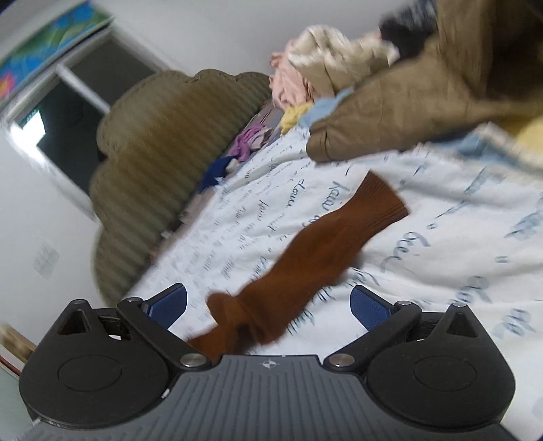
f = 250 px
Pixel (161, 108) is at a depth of 1.321 metres.
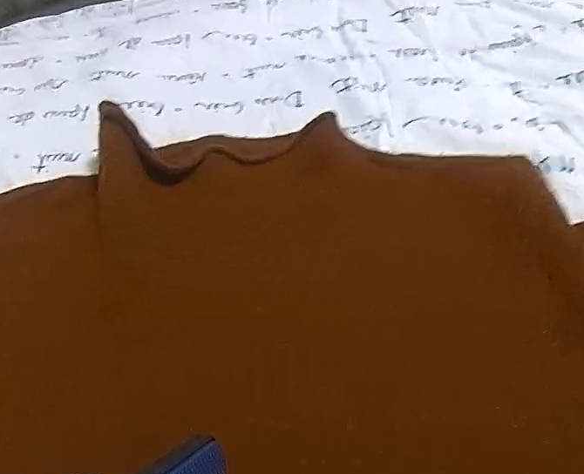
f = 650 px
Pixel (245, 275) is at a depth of 0.296 metres.
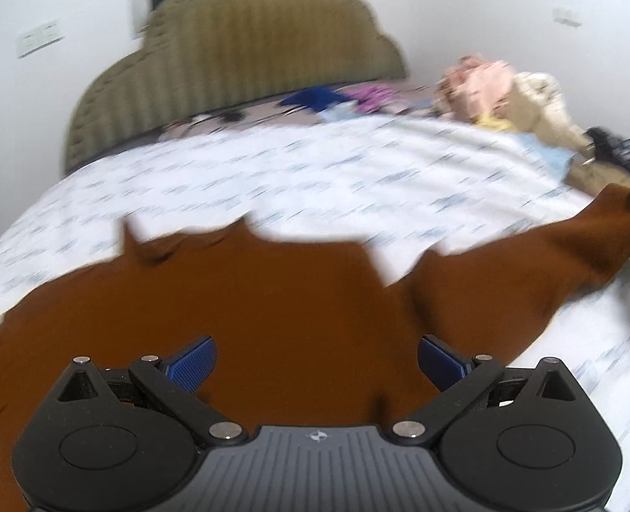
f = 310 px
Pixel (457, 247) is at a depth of 0.283 metres.
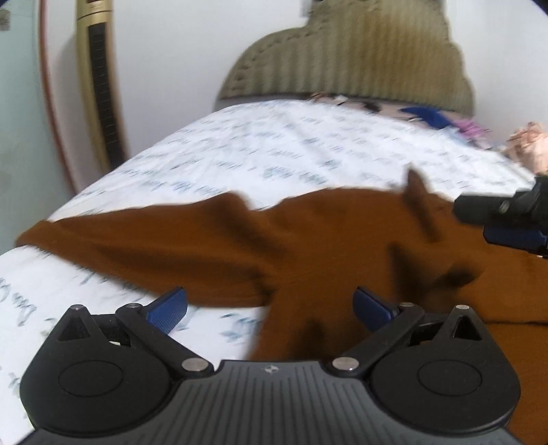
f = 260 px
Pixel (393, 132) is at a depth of 0.509 metres.
